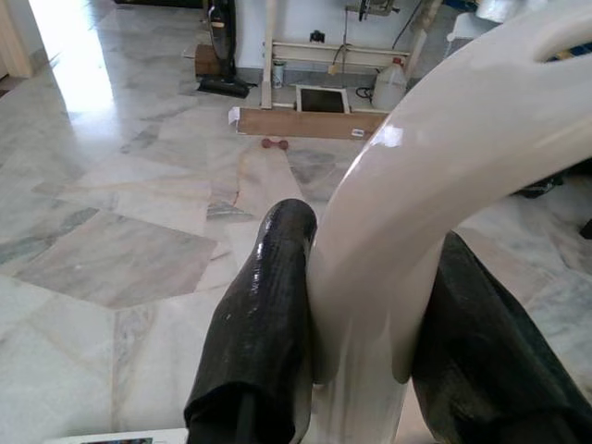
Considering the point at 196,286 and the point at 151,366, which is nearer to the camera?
the point at 151,366

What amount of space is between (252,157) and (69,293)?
0.79 m

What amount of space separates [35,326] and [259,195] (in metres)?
0.72

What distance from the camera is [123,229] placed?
109.0 centimetres

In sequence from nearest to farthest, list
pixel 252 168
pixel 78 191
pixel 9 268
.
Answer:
1. pixel 9 268
2. pixel 78 191
3. pixel 252 168

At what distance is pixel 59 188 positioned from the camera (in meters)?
1.20

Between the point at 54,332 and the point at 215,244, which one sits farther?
the point at 215,244

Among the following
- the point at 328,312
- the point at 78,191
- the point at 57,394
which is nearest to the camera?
the point at 328,312

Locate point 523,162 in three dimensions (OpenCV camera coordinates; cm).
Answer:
(4.2, -1.0, 6.9)

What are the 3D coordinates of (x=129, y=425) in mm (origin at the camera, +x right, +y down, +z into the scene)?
(-329, 404, 716)

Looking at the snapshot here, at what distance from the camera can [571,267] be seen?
4.015ft

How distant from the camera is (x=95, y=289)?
0.92 meters

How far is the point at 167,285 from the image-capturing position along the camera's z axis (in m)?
0.96

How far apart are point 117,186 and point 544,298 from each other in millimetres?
1390

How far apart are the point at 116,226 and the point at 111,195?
0.15 metres

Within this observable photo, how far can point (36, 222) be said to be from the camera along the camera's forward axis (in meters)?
1.07

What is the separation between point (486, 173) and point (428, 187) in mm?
11

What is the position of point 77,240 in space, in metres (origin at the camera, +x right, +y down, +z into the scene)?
(-0.626, 0.063, 1.039)

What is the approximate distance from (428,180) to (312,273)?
31 millimetres

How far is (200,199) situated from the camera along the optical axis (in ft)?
4.06

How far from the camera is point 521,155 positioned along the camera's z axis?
0.07 metres

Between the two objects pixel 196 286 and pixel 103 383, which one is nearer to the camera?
pixel 103 383

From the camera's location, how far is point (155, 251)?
40.99 inches
